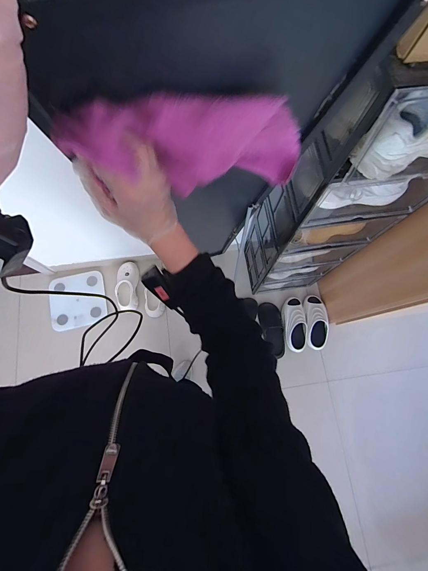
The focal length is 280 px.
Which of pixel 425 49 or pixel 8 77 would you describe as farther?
pixel 425 49

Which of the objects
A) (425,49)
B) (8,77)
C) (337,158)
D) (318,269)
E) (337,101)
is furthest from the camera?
(318,269)

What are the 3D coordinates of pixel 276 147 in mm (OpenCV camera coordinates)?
(75, -166, 329)

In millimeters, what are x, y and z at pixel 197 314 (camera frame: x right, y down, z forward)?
(-25, 43, 418)

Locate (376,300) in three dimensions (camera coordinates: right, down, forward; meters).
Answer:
(0.579, 0.052, 0.987)

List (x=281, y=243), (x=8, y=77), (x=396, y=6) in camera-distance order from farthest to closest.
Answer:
(x=281, y=243) > (x=396, y=6) > (x=8, y=77)

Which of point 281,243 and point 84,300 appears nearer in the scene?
point 281,243

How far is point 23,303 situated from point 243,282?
3.622ft

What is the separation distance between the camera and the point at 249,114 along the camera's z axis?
0.273m

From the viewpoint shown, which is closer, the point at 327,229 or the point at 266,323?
the point at 327,229

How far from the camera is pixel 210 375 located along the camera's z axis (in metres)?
0.402

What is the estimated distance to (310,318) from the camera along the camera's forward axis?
4.421ft

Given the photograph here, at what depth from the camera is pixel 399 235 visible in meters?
0.840

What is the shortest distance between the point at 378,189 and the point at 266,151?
48.9cm

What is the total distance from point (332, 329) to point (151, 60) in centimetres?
236.9

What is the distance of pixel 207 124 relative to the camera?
0.268m

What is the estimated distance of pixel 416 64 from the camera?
1.202 ft

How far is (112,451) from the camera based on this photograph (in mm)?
212

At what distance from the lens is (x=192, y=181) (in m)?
0.323

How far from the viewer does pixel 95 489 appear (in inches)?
7.23

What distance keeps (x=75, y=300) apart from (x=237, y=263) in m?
0.841

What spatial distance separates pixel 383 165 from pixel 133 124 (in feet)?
1.559

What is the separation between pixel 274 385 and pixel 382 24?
0.387 m
